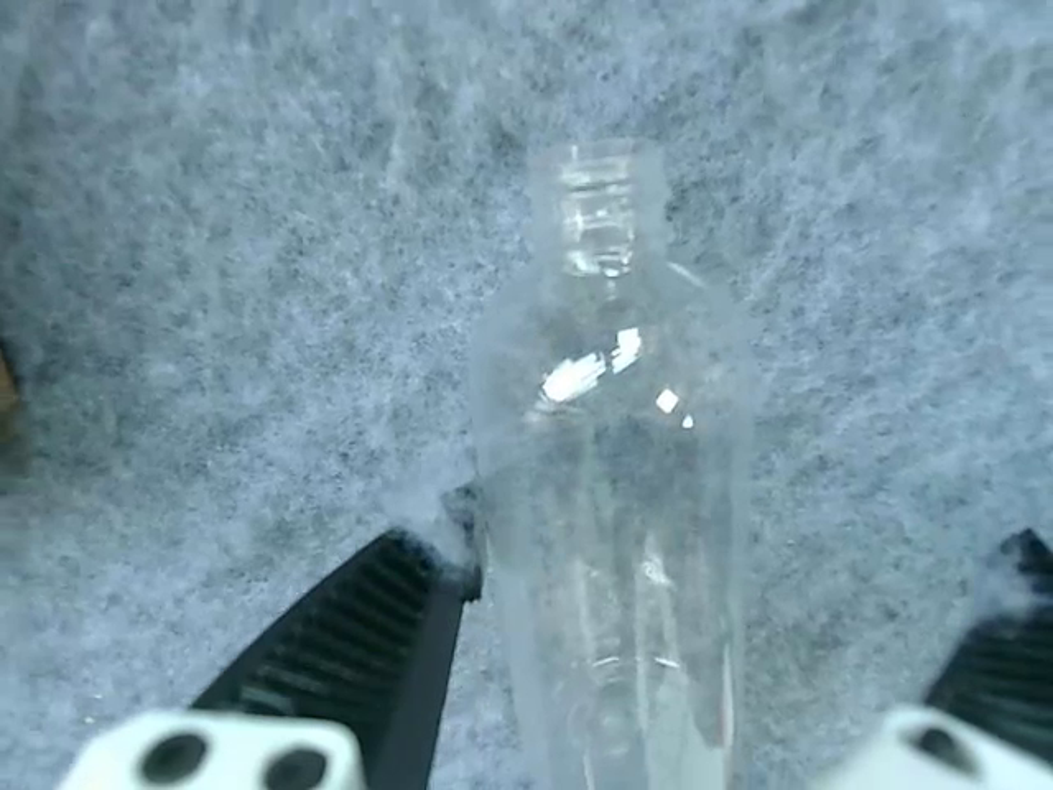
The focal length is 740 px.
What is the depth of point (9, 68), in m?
0.109
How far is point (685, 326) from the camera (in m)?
0.121
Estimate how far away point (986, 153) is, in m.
0.113
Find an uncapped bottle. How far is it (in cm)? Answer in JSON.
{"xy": [611, 461], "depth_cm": 12.7}
